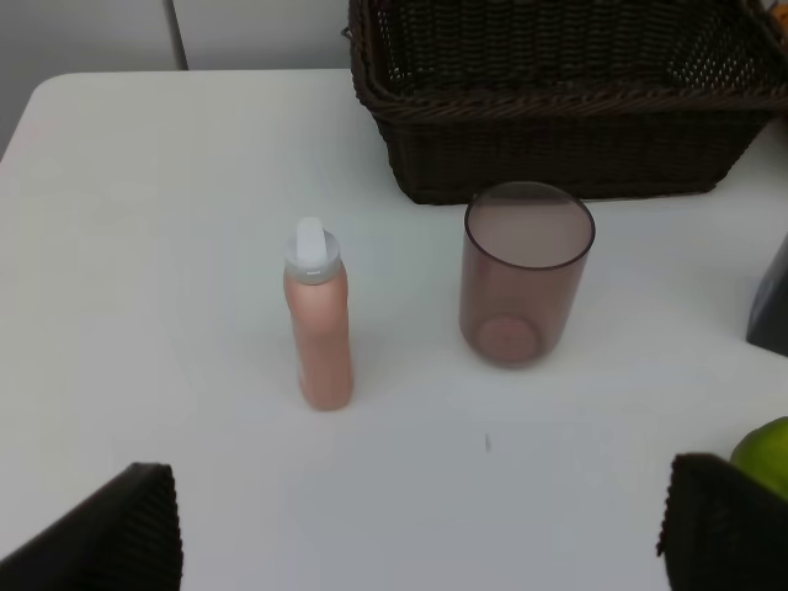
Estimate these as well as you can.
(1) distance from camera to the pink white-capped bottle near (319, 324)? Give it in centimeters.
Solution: about 38.3 centimeters
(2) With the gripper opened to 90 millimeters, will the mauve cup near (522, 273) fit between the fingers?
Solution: yes
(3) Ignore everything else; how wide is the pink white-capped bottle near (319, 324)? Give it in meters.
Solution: about 0.030 meters
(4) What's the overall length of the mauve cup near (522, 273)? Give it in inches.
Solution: about 4.3 inches
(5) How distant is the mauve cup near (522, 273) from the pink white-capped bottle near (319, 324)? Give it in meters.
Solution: about 0.107 meters
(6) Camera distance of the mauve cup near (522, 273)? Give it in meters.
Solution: about 0.383 meters
